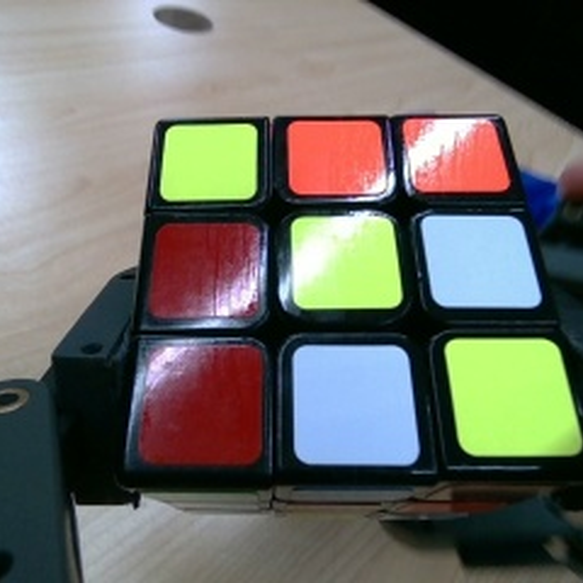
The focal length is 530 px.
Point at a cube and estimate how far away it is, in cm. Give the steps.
Position in the image: (351, 292)
Opposite edges: (134, 313), (557, 313)
Apparent size = 557 - 134 = 423 px
Actual size ≈ 6.0 cm
Depth = focal length · actual size / apparent size = 530 · 6.0 / 423 = 7.5 cm
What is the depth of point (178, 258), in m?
0.08
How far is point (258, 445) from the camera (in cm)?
6.7
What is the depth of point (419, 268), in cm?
7.7
